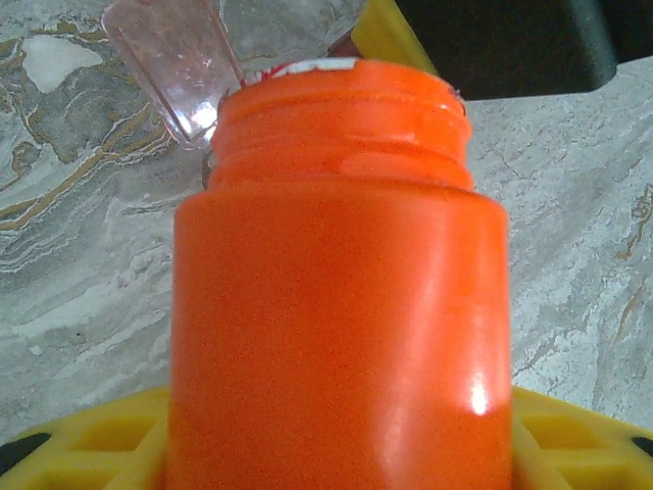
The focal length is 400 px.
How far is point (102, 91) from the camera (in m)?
0.129
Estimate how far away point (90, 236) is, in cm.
12.0
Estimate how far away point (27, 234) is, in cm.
11.5
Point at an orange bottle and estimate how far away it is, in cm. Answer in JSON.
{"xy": [341, 329], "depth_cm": 5.0}
